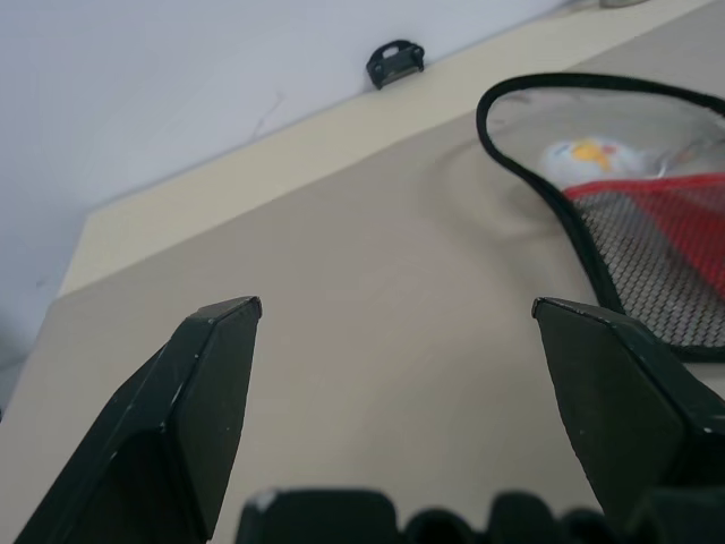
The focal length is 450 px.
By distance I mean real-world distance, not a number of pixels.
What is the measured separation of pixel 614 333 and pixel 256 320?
73mm

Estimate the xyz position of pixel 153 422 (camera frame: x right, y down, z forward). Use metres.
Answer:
(-0.027, 0.019, 0.059)

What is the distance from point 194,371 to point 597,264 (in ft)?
0.685

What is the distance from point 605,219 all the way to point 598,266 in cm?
3.8

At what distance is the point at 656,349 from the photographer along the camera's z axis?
6.9 cm

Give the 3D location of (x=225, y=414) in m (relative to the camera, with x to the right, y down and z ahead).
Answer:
(-0.023, 0.024, 0.077)

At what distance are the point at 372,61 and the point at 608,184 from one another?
47.6cm

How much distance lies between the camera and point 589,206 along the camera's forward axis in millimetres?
245

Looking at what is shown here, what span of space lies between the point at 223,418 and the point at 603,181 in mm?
264

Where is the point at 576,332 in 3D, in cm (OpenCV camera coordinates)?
(4.2, 1.1, 8.6)

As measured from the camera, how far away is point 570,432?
0.089m

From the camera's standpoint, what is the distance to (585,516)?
5.7 cm

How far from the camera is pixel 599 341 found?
0.077 metres

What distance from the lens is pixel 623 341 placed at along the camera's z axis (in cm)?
7.1

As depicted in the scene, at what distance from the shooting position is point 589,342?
81mm

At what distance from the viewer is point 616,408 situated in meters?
0.072

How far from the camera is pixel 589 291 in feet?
0.795

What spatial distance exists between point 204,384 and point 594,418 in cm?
6.7
